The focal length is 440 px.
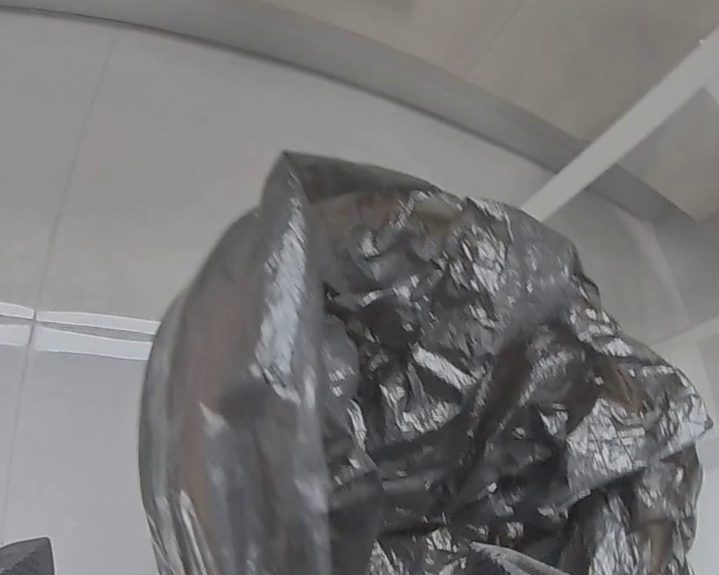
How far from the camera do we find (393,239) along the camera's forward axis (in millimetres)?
169

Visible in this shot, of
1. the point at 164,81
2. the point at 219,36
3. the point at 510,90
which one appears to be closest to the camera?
the point at 164,81

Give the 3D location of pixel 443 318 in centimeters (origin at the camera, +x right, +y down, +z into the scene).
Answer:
(3.3, 1.2, 17.7)

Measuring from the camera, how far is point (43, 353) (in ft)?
0.95

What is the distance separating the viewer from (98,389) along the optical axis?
303 millimetres

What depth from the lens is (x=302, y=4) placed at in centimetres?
50.4

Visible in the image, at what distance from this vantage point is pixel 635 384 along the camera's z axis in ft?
0.64

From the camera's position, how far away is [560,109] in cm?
70.1

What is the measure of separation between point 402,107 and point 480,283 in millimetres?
620

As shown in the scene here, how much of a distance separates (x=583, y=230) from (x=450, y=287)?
2.648ft

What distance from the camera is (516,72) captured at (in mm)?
633

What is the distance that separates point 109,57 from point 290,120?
0.25 meters

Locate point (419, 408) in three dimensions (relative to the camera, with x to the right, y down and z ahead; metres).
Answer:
(0.025, 0.049, 0.181)

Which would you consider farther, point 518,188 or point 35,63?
point 518,188

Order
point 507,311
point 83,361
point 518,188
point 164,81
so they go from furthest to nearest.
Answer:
point 518,188
point 164,81
point 83,361
point 507,311

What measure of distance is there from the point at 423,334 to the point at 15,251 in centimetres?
35.5

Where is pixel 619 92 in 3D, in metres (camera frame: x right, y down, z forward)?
(0.431, -0.316, 0.673)

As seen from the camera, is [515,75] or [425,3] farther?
[515,75]

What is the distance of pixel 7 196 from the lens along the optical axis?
0.33m

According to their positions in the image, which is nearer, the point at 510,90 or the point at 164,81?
the point at 164,81

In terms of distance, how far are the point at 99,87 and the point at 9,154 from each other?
0.481ft

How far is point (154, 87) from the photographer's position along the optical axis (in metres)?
0.48

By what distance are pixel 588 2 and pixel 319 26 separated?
14.29 inches
